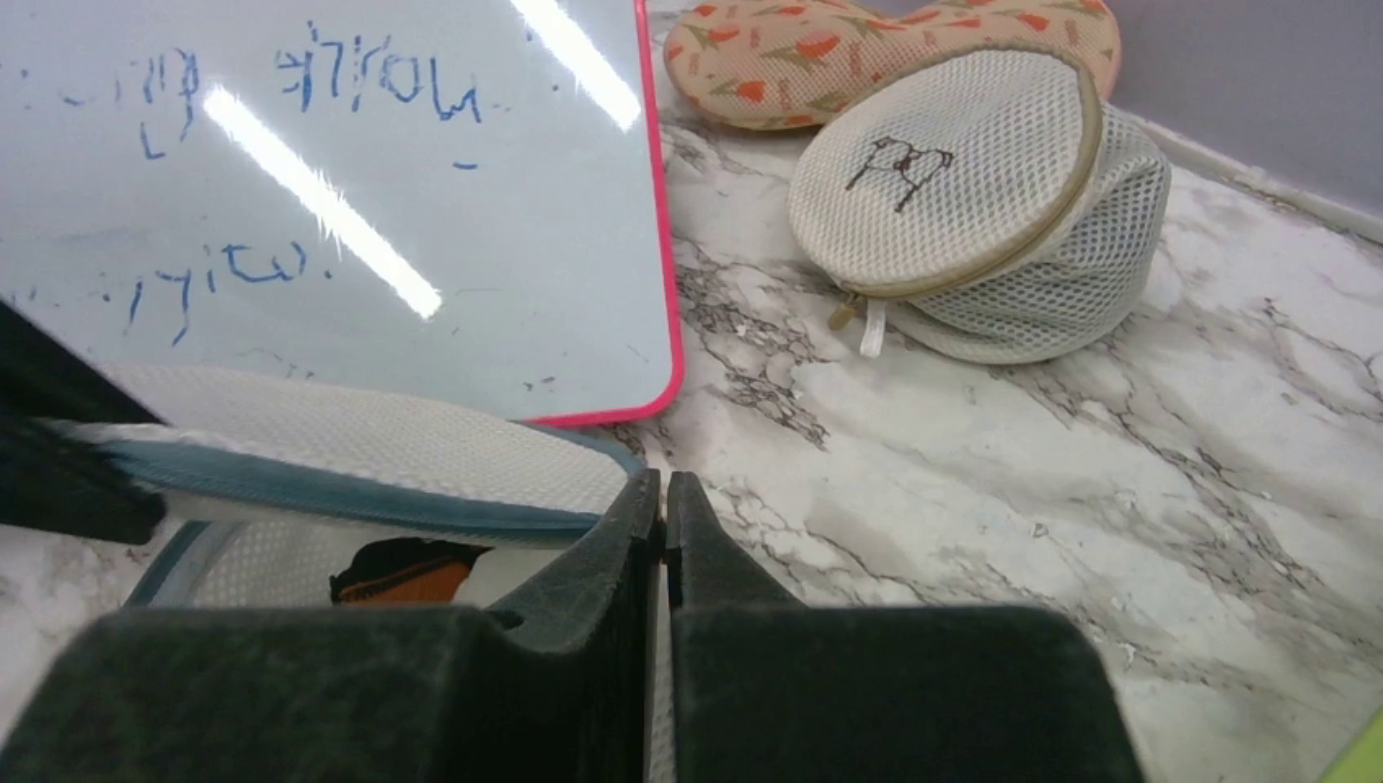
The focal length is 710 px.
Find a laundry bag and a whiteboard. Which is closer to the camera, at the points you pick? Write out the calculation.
Laundry bag: at (977, 194), depth ≈ 32.5 cm
Whiteboard: at (333, 188), depth ≈ 36.2 cm
Depths: 32.5 < 36.2
Closer to the camera: laundry bag
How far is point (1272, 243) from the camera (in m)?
0.408
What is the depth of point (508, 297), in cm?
35.3
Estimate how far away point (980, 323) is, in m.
0.356
